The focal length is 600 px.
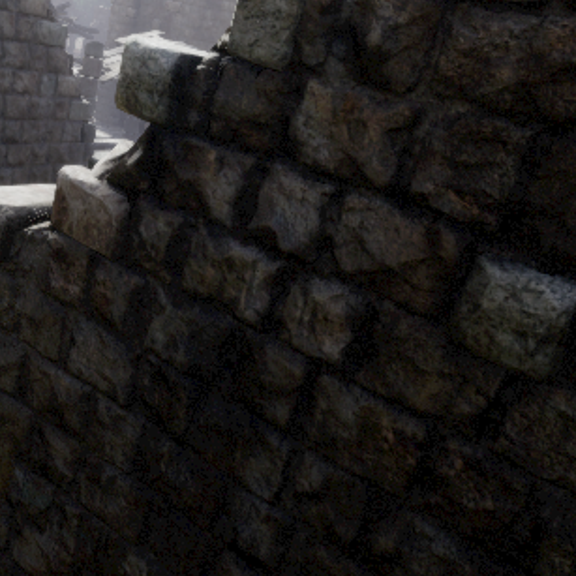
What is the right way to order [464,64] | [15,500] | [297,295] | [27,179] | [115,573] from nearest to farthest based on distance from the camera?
[464,64] → [297,295] → [115,573] → [15,500] → [27,179]

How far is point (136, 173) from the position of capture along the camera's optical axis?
3085mm

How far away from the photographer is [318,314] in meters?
2.81

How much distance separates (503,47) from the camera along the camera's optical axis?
2.29m

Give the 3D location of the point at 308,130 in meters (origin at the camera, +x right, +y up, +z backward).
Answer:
(0.07, 0.69, -2.65)

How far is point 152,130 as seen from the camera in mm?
2986

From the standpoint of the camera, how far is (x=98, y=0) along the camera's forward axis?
189 feet

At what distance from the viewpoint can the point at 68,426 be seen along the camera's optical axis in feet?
12.0

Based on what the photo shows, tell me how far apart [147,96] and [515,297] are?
188 centimetres

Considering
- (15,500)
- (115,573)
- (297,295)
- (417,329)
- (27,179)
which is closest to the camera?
(417,329)

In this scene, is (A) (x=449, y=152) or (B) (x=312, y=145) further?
(B) (x=312, y=145)

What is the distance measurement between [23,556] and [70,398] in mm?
1402

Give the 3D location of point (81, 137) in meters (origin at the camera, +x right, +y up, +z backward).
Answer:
(-4.03, 2.93, -11.05)

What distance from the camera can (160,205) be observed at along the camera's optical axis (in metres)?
3.06

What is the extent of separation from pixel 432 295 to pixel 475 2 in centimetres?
111

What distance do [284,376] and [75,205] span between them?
151 centimetres

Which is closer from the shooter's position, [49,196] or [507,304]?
[507,304]

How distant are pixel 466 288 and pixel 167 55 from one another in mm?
1713

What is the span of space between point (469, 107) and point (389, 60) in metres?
0.37

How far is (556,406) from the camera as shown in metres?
2.48

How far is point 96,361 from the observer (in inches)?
137

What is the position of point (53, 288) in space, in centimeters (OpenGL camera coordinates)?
(-145, 0, -350)

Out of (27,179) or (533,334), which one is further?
(27,179)
